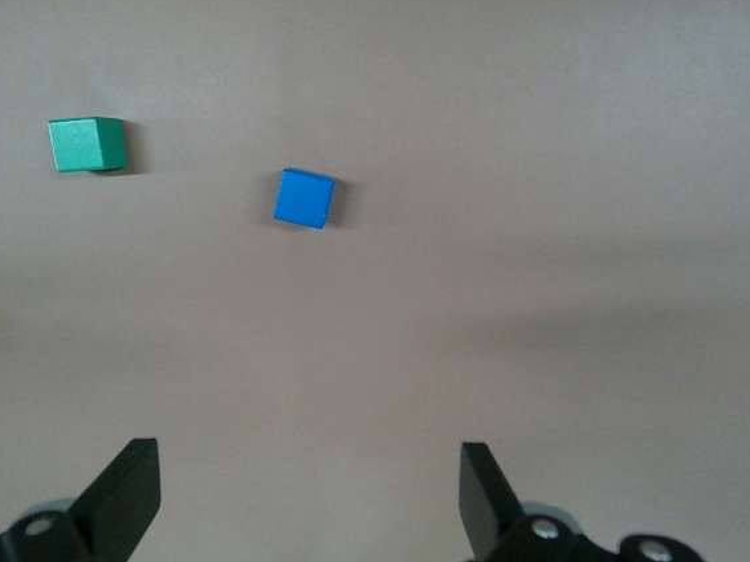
Working rightmost-first in the camera view, which should be grasped before the other, the green cube seen at [88, 143] or the blue block seen at [302, 203]? Format: JSON Answer: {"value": "the blue block"}
Which piece, left or right, would the green cube seen at [88, 143] land in if the picture were sliced top to bottom at a point between the blue block seen at [302, 203] and the green cube seen at [88, 143]? Format: JSON Answer: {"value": "left"}
